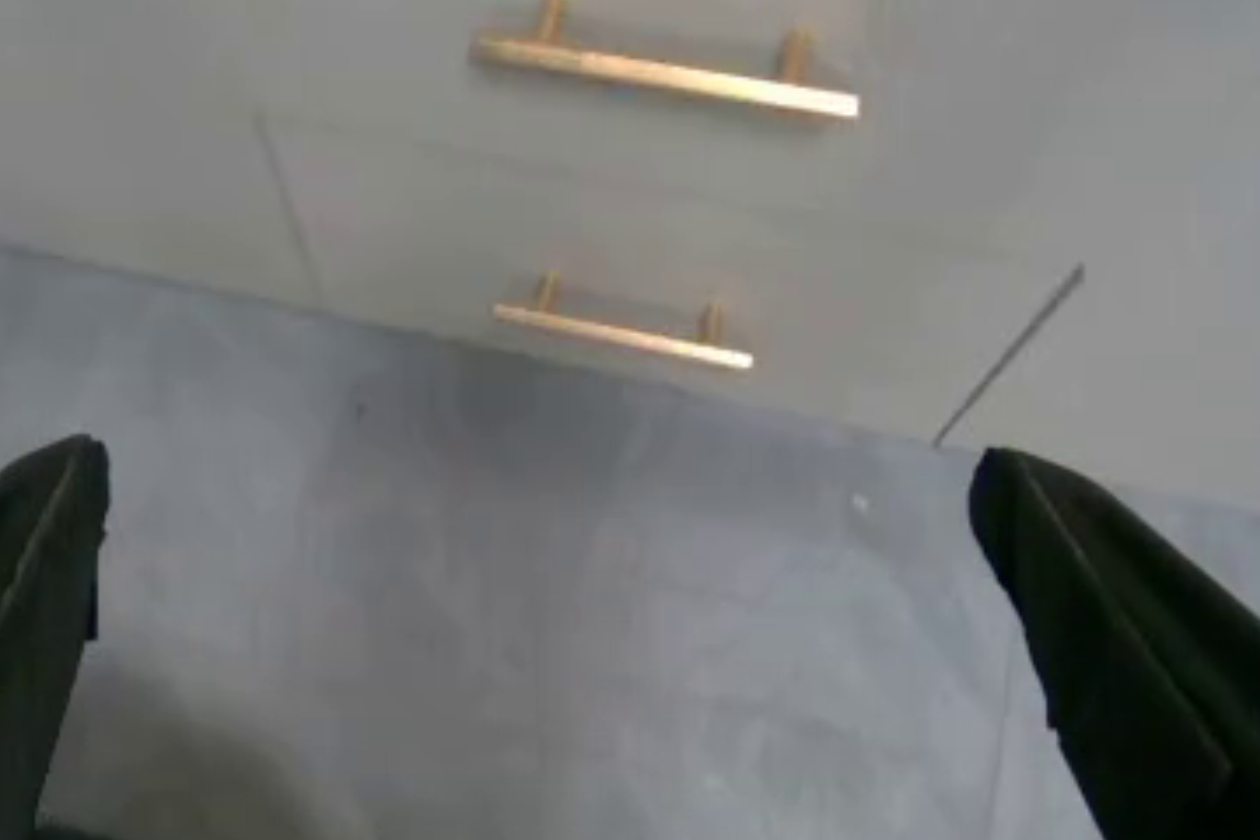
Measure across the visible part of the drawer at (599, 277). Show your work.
Actual size ≈ 41.5 cm
Endpoints: (304, 224), (999, 350)
Apparent size = √((999 - 304)² + (350 - 224)²) = 706 px
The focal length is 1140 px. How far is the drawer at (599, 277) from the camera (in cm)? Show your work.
Depth = focal length · actual size / apparent size = 1140 · 41.5 / 706 = 67.0 cm
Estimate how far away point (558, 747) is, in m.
0.78
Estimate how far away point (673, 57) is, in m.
0.49
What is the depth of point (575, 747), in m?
0.78
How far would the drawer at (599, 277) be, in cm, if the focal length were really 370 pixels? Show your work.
Depth = focal length · actual size / apparent size = 370 · 41.5 / 706 = 21.7 cm
